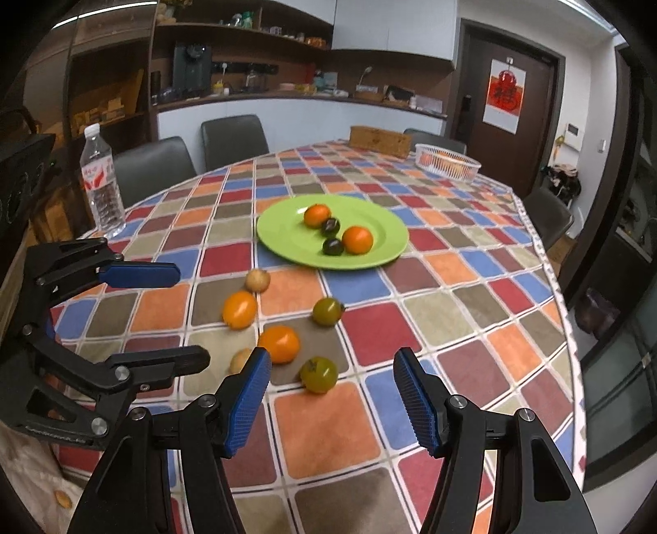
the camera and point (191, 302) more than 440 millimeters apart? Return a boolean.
false
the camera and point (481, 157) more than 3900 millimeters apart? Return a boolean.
false
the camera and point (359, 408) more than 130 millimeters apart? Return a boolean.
true
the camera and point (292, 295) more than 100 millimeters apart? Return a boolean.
true
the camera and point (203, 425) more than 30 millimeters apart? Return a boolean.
true
